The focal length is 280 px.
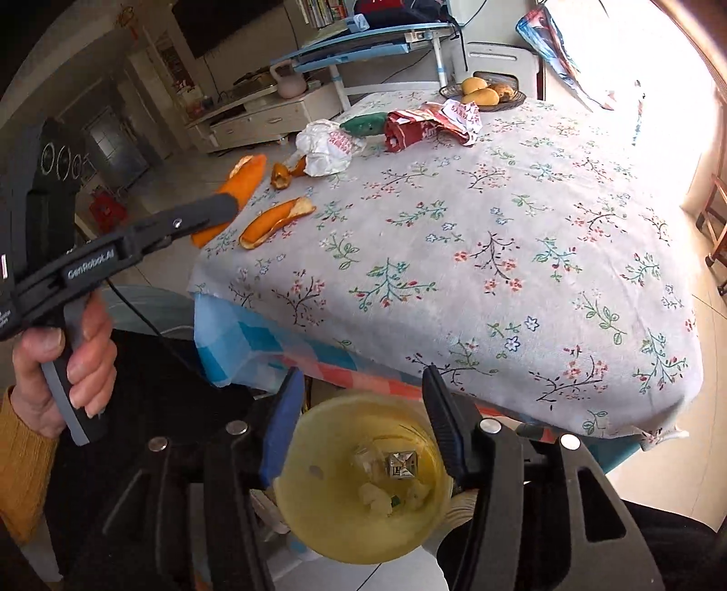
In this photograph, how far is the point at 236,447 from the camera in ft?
0.215

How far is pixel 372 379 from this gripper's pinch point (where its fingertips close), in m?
0.259

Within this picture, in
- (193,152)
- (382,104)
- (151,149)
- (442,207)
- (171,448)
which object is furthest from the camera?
(151,149)

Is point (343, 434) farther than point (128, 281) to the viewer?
No

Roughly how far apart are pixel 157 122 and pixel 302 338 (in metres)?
4.542

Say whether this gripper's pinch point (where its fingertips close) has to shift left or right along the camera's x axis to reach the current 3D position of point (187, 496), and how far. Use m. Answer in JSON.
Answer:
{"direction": "left", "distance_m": 0.051}

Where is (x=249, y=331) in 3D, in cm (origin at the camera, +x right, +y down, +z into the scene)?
(-15.1, 3.4, 34.6)

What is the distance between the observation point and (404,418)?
33.7 cm

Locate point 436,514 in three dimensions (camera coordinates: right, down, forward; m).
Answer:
(0.077, 0.221, 0.228)

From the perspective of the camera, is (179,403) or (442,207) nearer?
(442,207)

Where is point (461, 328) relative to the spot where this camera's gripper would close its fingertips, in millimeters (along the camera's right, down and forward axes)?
(56, -23, 28)

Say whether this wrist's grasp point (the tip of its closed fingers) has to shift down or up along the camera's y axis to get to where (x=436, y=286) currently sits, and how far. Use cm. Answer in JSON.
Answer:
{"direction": "up", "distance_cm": 4.9}

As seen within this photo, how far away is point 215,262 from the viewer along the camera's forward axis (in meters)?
0.263

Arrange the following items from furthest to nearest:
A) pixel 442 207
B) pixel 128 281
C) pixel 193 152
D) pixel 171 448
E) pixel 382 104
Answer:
1. pixel 193 152
2. pixel 128 281
3. pixel 382 104
4. pixel 442 207
5. pixel 171 448

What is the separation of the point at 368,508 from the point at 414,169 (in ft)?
1.747

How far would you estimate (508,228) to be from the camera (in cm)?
18.9

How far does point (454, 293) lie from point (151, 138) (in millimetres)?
5029

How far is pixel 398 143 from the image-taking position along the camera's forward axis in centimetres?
28.4

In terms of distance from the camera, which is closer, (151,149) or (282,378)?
(282,378)

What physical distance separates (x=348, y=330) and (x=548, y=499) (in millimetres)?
163

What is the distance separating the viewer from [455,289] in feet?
0.565

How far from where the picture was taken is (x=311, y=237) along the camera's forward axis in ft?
0.781

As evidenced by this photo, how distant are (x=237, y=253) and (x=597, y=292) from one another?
30.8 centimetres

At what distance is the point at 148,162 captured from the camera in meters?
3.068

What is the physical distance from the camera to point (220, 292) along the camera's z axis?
0.279m

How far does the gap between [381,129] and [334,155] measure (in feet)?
0.209

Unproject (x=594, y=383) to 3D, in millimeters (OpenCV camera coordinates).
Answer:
(135, 45, 117)
